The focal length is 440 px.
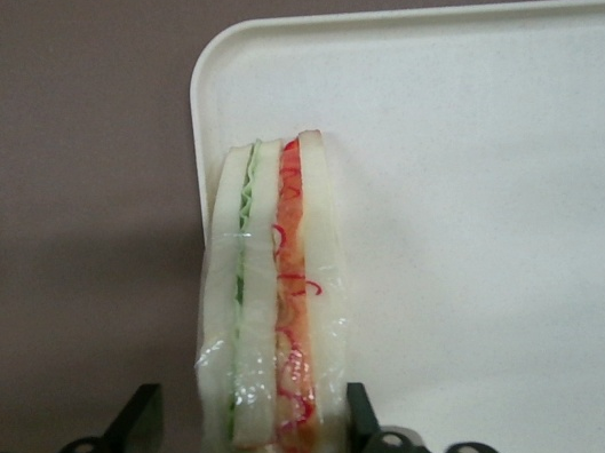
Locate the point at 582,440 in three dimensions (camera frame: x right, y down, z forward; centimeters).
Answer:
(15.7, 12.0, 24.2)

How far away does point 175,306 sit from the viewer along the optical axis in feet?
0.786

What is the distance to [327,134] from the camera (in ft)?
0.745

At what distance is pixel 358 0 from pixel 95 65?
137mm

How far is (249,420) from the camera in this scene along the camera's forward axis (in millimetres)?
124

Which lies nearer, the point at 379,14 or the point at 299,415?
the point at 299,415

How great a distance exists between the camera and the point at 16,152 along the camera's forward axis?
232 mm

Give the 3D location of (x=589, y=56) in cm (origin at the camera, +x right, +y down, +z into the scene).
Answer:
(14.7, -8.7, 22.2)

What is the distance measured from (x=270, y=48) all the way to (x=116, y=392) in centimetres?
20.2

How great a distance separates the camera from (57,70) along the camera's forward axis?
0.228 m

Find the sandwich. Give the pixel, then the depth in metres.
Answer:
[275, 312], 0.139 metres

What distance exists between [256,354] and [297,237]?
0.042 m

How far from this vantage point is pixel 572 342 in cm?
23.7

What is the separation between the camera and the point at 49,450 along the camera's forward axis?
24.9 centimetres

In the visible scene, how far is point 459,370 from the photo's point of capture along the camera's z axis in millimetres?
239

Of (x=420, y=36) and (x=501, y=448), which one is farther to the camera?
(x=501, y=448)

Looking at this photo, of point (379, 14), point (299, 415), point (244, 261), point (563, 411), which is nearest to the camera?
point (299, 415)

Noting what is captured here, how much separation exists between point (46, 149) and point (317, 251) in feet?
0.545
